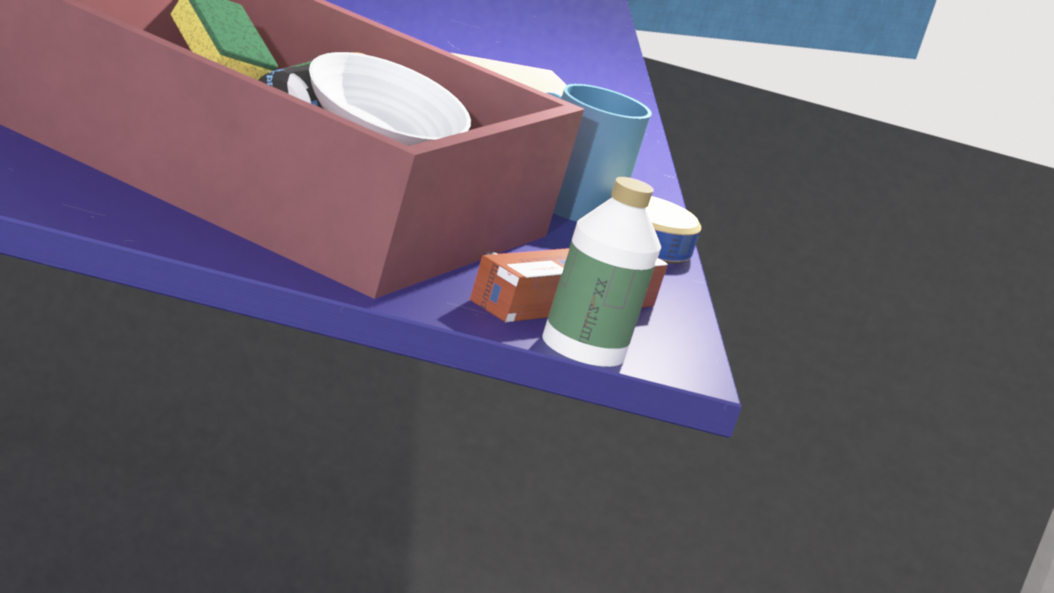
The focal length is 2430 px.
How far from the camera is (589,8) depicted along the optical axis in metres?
3.021

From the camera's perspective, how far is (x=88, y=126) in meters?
1.960

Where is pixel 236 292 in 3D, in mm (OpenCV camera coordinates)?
(-220, -3, 1835)

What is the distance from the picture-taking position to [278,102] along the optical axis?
187.5 centimetres

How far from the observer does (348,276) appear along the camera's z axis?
6.153 ft

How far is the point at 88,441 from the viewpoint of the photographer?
3.495 meters

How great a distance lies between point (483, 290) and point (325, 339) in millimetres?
2222

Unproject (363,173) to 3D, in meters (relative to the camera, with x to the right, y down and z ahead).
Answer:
(-0.125, -0.094, 1.852)

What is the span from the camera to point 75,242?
1818 mm

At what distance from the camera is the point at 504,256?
1922 millimetres

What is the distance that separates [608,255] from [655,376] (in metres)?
0.110

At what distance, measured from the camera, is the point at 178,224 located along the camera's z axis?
6.230ft

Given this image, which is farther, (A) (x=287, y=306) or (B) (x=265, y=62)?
(B) (x=265, y=62)

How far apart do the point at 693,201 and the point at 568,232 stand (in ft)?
11.042

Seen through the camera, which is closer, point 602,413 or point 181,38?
point 181,38

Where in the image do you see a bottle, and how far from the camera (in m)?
(605, 278), 1.844 m

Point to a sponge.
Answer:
(223, 35)

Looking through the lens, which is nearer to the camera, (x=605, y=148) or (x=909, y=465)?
(x=605, y=148)

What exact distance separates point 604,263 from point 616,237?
22 mm
